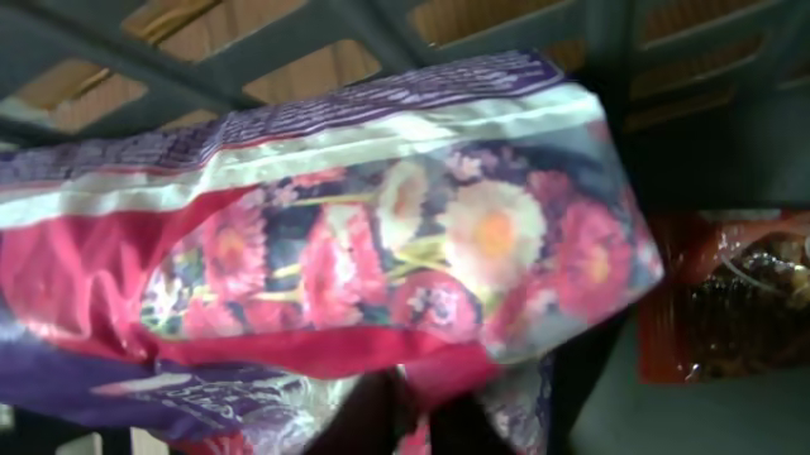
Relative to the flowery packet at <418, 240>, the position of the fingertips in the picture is lower.
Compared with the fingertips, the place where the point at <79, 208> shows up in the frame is higher.
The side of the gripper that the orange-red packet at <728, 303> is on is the right.
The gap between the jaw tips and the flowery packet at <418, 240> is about 1.8 inches.
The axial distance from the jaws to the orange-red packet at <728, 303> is 0.8 inches.
